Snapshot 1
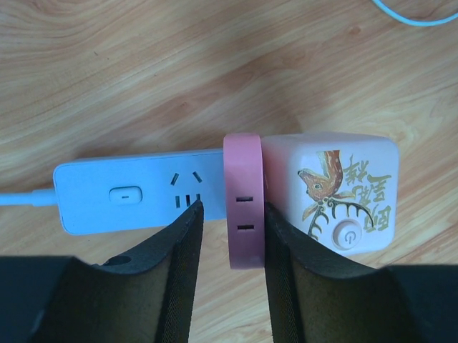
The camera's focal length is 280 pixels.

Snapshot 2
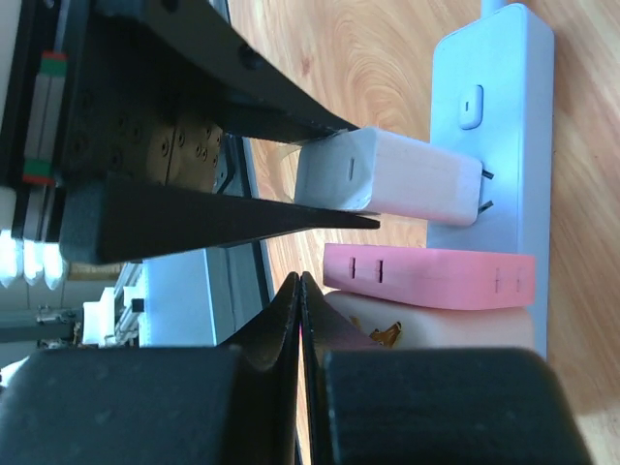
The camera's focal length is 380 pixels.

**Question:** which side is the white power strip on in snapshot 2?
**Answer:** Right

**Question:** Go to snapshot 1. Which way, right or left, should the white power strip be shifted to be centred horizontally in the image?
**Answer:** Right

